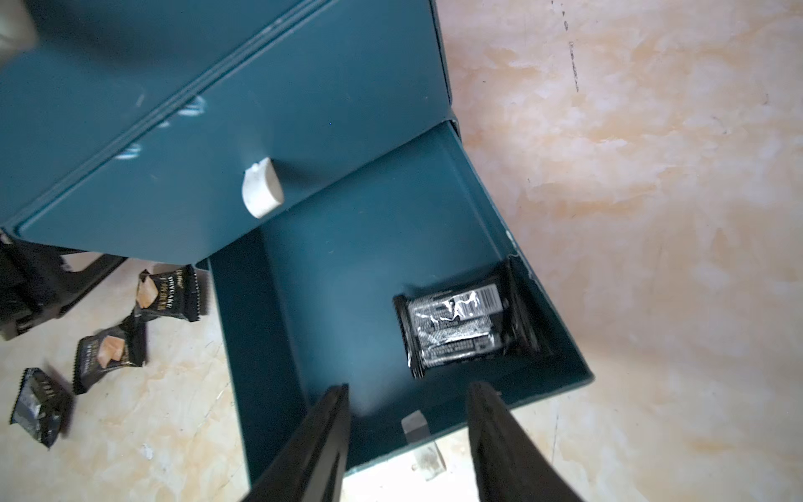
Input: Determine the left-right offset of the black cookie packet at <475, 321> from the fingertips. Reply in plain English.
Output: 1.7 in right, approximately.
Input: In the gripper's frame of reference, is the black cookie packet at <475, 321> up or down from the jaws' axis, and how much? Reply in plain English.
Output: It's 1.2 in down.
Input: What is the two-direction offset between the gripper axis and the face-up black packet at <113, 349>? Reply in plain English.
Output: Go 11.3 in left and 4.7 in down.
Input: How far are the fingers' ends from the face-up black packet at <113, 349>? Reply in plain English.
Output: 13.5 in from the fingertips.
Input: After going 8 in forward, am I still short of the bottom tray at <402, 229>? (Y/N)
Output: N
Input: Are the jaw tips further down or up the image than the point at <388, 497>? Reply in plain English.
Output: The jaw tips are further up in the image.
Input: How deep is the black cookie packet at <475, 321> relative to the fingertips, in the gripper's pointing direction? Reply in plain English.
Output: I'd say 3.0 in.
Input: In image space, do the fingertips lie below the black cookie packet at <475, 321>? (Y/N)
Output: Y.
